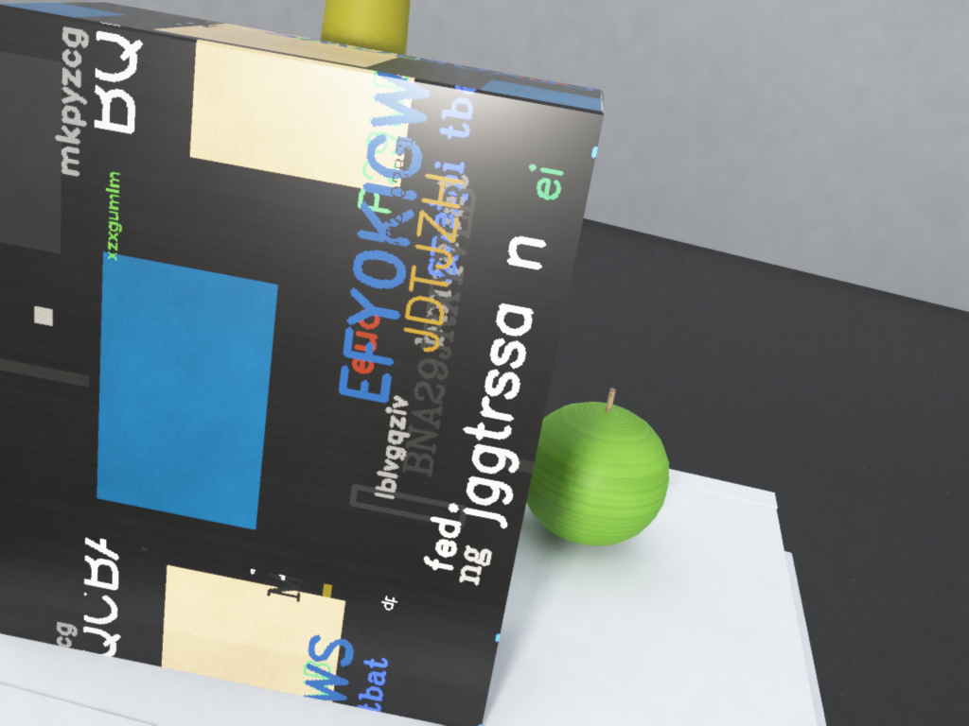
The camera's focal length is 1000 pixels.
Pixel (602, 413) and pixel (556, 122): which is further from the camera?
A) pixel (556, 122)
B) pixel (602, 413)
B
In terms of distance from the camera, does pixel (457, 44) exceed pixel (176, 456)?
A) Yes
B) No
A
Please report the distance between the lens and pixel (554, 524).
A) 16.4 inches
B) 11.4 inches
A
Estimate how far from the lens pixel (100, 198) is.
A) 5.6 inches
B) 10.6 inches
B
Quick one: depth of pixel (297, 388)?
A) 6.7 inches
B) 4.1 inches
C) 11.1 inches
C
